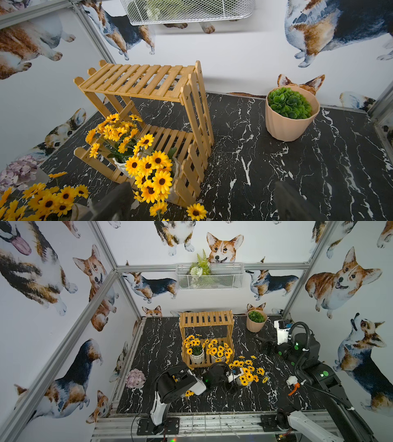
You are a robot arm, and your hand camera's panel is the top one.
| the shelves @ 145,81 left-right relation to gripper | left |
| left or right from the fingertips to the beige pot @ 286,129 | right |
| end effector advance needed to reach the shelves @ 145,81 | 24.3 cm |
